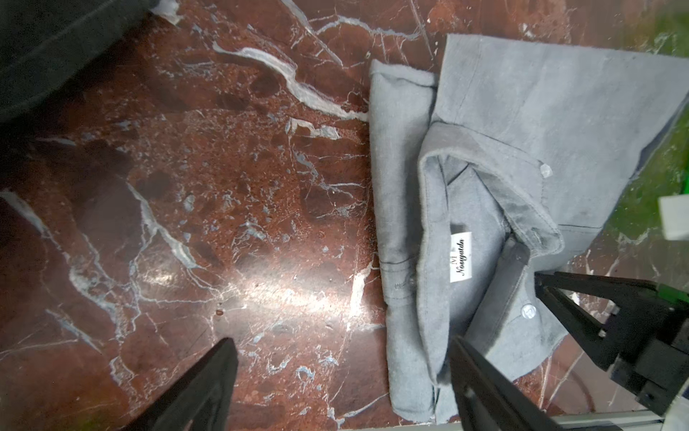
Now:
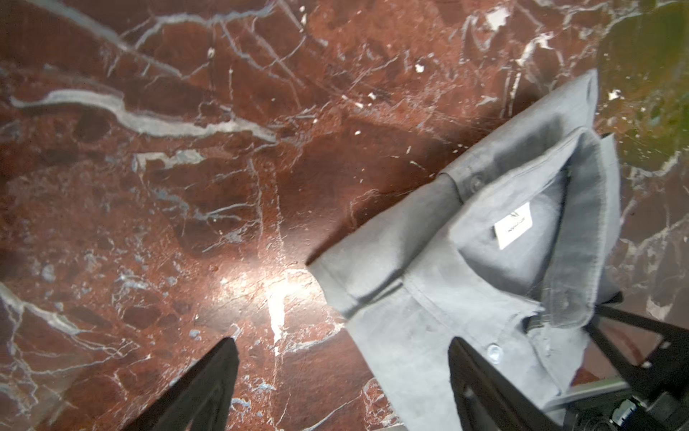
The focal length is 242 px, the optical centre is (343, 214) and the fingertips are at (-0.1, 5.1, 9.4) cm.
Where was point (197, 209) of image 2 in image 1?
[322, 179]
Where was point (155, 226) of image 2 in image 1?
[287, 184]
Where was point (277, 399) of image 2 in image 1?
[336, 375]
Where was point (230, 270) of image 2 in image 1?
[332, 240]
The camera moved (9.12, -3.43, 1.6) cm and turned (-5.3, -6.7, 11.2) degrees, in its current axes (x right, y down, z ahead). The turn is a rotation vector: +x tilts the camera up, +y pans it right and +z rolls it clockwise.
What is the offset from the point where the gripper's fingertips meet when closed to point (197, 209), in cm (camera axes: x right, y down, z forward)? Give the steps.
In image 1: (322, 179)
Lens distortion: small
With the camera's turn undone = (322, 179) rotated by (5.3, 6.7, -11.2) degrees = (341, 158)
Parallax in x = 341 − 197 = 144 px
Pixels from centre = 341 − 343 = -2 px
Depth = (focal length × move right − pixels from centre × move ahead) ÷ parallax = (242 × 9.12 − (-2) × 1.6) ÷ 144 = (2207.04 − (-3.2)) ÷ 144 = 2210.24 ÷ 144 = 15.3 cm
Right of the camera = (x − centre x) × depth ÷ focal length = (197 − 343) × 15.3 ÷ 242 = -9.2 cm
Down from the camera = (y − centre y) × depth ÷ focal length = (209 − 214) × 15.3 ÷ 242 = -0.3 cm
From the fingertips = (right, down, depth) − fingertips = (-9.2, -0.3, 15.3) − (-0.1, 5.1, 9.4) = (-9.1, -5.4, 5.9) cm
Is that point where the fingertips would close? no
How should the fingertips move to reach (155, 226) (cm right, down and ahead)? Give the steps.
In image 1: (287, 184)
Lens distortion: small
With the camera's turn undone = (287, 184) rotated by (5.3, 6.7, -11.2) degrees = (309, 171)
Parallax in x = 309 − 155 = 154 px
Pixels from centre = 309 − 343 = -34 px
Depth = (focal length × move right − pixels from centre × move ahead) ÷ parallax = (242 × 9.12 − (-34) × 1.6) ÷ 154 = (2207.04 − (-54.4)) ÷ 154 = 2261.44 ÷ 154 = 14.7 cm
Right of the camera = (x − centre x) × depth ÷ focal length = (155 − 343) × 14.7 ÷ 242 = -11.4 cm
Down from the camera = (y − centre y) × depth ÷ focal length = (226 − 214) × 14.7 ÷ 242 = 0.7 cm
From the fingertips = (right, down, depth) − fingertips = (-11.4, 0.7, 14.7) − (-0.1, 5.1, 9.4) = (-11.3, -4.4, 5.3) cm
Is that point where the fingertips would close? no
